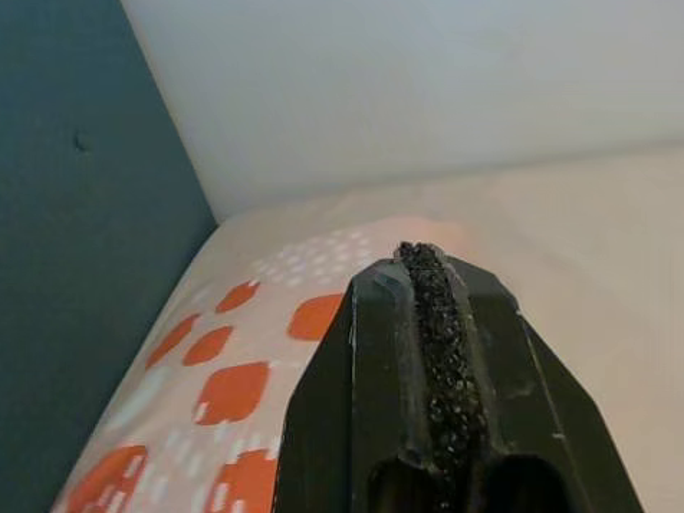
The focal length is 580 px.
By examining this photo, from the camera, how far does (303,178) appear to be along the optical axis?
95.1cm

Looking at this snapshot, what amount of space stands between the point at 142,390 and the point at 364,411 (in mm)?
446

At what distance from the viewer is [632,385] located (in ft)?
1.759

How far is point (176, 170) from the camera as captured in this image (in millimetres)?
907

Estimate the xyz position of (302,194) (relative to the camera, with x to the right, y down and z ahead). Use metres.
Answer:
(-0.066, -0.103, 0.970)

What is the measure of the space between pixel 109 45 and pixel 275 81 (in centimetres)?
23.2

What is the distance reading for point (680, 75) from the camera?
787 millimetres

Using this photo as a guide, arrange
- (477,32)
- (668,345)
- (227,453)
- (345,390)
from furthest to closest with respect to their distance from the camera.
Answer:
(477,32) → (668,345) → (227,453) → (345,390)

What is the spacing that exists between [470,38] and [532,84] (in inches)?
4.38

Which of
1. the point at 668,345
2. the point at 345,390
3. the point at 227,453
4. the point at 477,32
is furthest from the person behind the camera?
the point at 477,32

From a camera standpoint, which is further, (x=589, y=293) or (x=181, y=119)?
(x=181, y=119)

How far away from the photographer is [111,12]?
0.809 metres

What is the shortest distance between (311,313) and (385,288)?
393 millimetres

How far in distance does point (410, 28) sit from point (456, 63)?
3.24 inches

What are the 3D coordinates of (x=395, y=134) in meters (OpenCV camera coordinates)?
(0.082, -0.186, 0.885)

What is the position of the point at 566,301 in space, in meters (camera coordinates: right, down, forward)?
(0.244, 0.048, 0.637)

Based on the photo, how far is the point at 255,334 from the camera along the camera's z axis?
47.4 cm

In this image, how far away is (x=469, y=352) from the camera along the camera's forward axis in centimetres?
7.3

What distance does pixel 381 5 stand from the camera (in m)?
0.787

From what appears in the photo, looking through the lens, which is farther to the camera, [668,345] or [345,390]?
[668,345]

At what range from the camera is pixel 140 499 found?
37.1 centimetres

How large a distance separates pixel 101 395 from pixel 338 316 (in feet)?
2.288

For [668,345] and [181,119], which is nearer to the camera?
[668,345]
